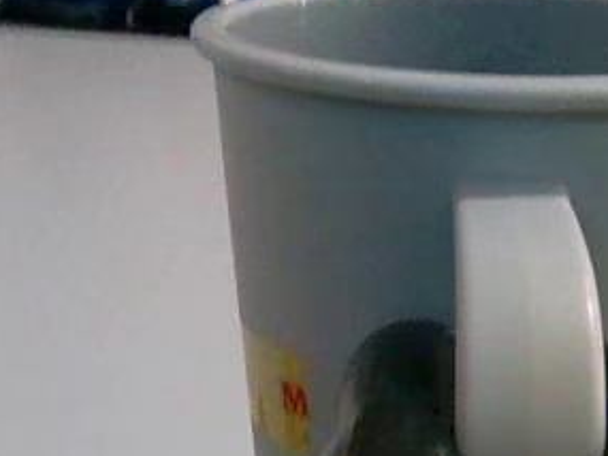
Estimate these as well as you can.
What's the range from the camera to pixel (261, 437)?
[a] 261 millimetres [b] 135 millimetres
b
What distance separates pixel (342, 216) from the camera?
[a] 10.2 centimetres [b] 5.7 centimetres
a
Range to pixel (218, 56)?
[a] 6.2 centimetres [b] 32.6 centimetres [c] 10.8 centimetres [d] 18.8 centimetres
c
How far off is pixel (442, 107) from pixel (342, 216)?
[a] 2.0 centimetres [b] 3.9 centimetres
a
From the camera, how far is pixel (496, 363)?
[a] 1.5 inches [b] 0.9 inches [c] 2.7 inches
c
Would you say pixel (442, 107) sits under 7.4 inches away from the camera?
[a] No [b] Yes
b
